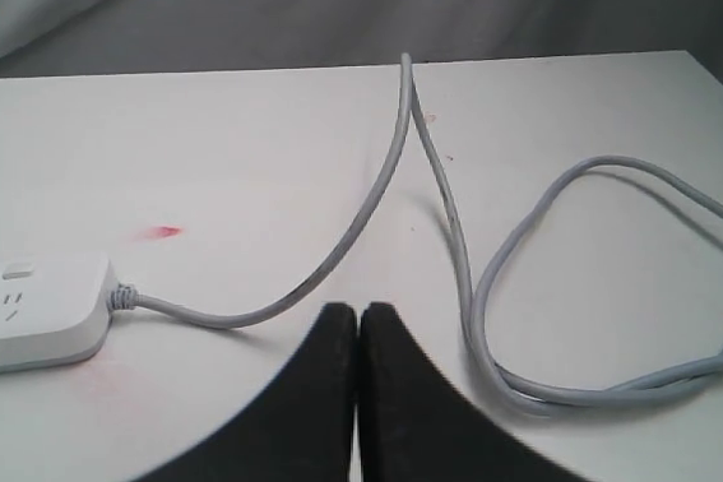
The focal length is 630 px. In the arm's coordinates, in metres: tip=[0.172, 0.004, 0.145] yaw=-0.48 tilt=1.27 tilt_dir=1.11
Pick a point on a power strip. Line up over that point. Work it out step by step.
Power strip: pixel (37, 313)
Spot straight below the gripper: below the picture
Gap right in the picture ≈ -0.176 m
Gap up in the picture ≈ 0.160 m
Picture right, in the arm's axes = (cos(yaw), sin(yaw)) = (cos(-0.48), sin(-0.48)) = (0.887, -0.462)
Picture up, in the arm's axes = (-sin(yaw), cos(yaw)) = (0.462, 0.887)
Move = gap right × picture right + gap up × picture up = -0.176 × (0.887, -0.462) + 0.160 × (0.462, 0.887) = (-0.082, 0.223) m
Target = tip + move = (0.172, 0.004) + (-0.082, 0.223) = (0.090, 0.227) m
Distance to move = √((-0.082)² + 0.223²) = 0.238 m
Lined up already (within 0.02 m)? 0.238 ≥ 0.02, so no
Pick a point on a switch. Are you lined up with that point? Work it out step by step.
Switch: pixel (17, 269)
Spot straight below the gripper: below the picture
Gap right in the picture ≈ -0.204 m
Gap up in the picture ≈ 0.197 m
Picture right, in the arm's axes = (cos(yaw), sin(yaw)) = (cos(-0.48), sin(-0.48)) = (0.887, -0.462)
Picture up, in the arm's axes = (-sin(yaw), cos(yaw)) = (0.462, 0.887)
Move = gap right × picture right + gap up × picture up = -0.204 × (0.887, -0.462) + 0.197 × (0.462, 0.887) = (-0.090, 0.269) m
Target = tip + move = (0.172, 0.004) + (-0.090, 0.269) = (0.082, 0.273) m
Distance to move = √((-0.090)² + 0.269²) = 0.284 m
Lined up (within 0.02 m)? 0.284 ≥ 0.02, so no
